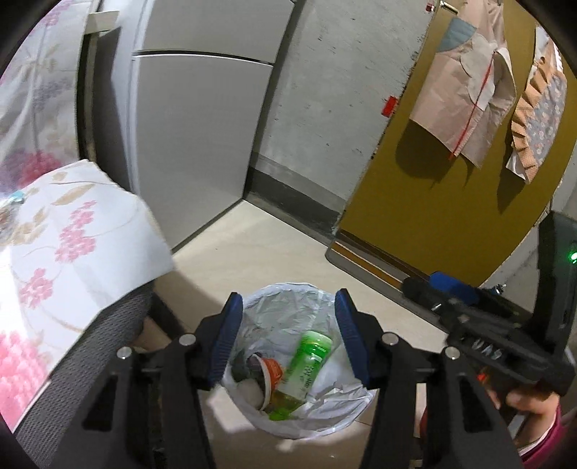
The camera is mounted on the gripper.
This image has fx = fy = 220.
please estimate depth for the bin at 289,299
Answer in cm. -> 38.5
please estimate depth for the spot at 157,206
Answer in cm. -> 49.0
please estimate depth for the spot at 266,54
Answer in cm. -> 49.4
please estimate depth for the spot at 388,262
Answer in cm. -> 89.7
please estimate depth for the spot at 398,319
Answer in cm. -> 77.9
please estimate depth for the spot at 203,338
Answer in cm. -> 7.7
If you measured from the camera, would the spot at 269,350 or the spot at 278,232 be closer? -> spot at 269,350
Measure the straight-line distance from the bin at 289,299 to the spot at 278,232. Answer in cm. -> 54.8
